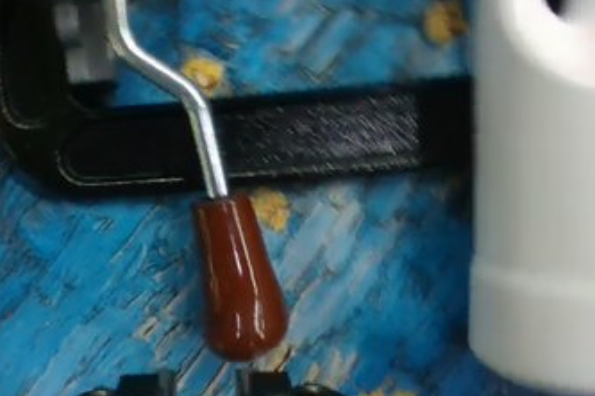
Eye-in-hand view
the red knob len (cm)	7.3
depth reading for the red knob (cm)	35.8
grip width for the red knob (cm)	3.2
